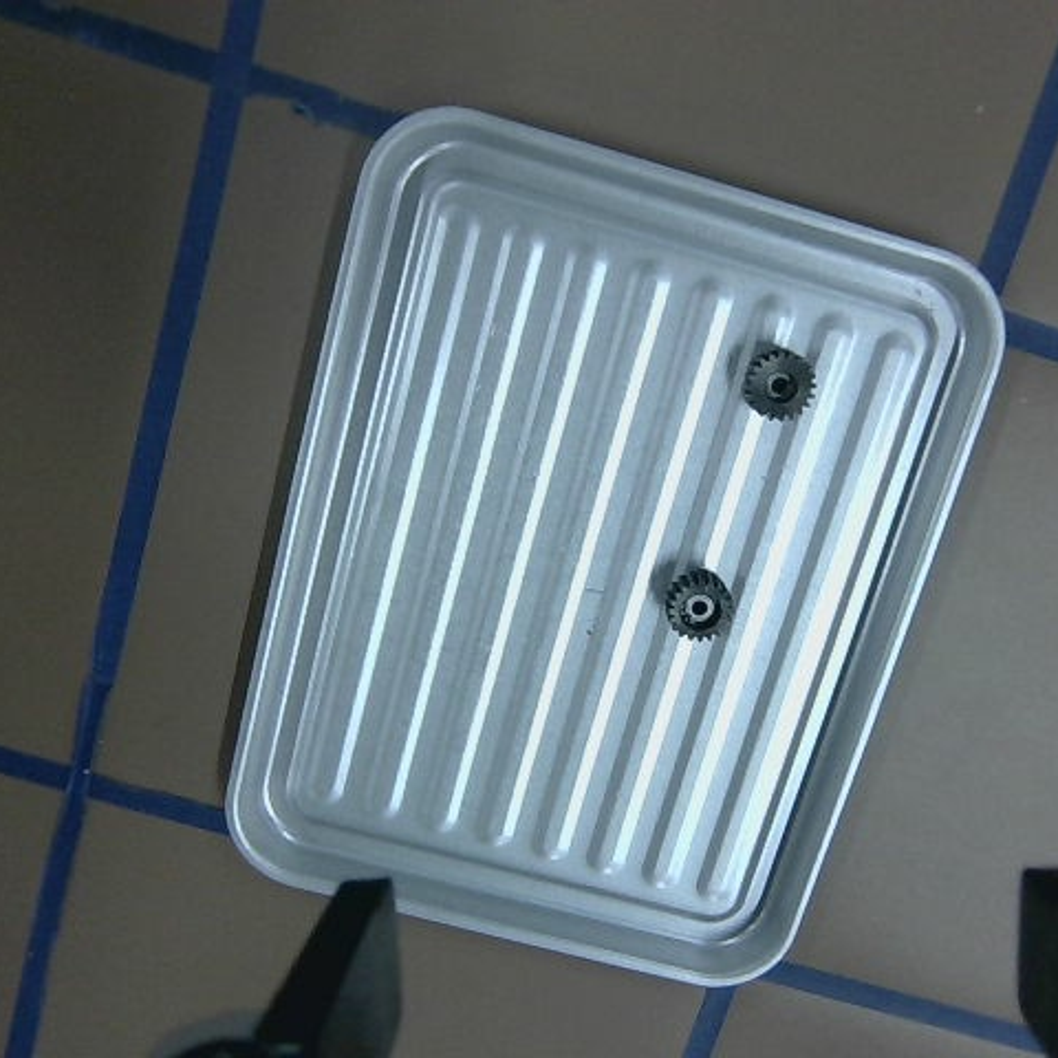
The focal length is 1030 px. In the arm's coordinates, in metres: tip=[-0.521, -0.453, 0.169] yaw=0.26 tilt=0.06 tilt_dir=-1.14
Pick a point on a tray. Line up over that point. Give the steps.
Tray: pixel (486, 717)
Where the gripper would land: (657, 610)
Offset right in the image ≈ -0.059 m
Offset up in the image ≈ -0.036 m
Image right, in the arm's axes = (cos(yaw), sin(yaw)) = (cos(0.26), sin(0.26)) = (0.966, 0.257)
Image up, in the arm's axes = (-sin(yaw), cos(yaw)) = (-0.257, 0.966)
Move = offset right × image right + offset up × image up = -0.059 × (0.966, 0.257) + (-0.036) × (-0.257, 0.966) = (-0.048, -0.050) m
Target = tip + move = (-0.521, -0.453) + (-0.048, -0.050) = (-0.569, -0.503) m
Length of the move = √((-0.048)² + (-0.050)²) = 0.069 m
Lined up before moving (within 0.02 m)? 0.069 ≥ 0.02, so no
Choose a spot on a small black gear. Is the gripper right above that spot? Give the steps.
Small black gear: pixel (781, 380)
Where the gripper would land: (657, 610)
Offset right in the image ≈ 0.040 m
Offset up in the image ≈ 0.075 m
Image right, in the arm's axes = (cos(yaw), sin(yaw)) = (cos(0.26), sin(0.26)) = (0.966, 0.257)
Image up, in the arm's axes = (-sin(yaw), cos(yaw)) = (-0.257, 0.966)
Move = offset right × image right + offset up × image up = 0.040 × (0.966, 0.257) + 0.075 × (-0.257, 0.966) = (0.019, 0.083) m
Target = tip + move = (-0.521, -0.453) + (0.019, 0.083) = (-0.502, -0.370) m
Length of the move = √(0.019² + 0.083²) = 0.085 m
Lined up (within 0.02 m)? 0.085 ≥ 0.02, so no
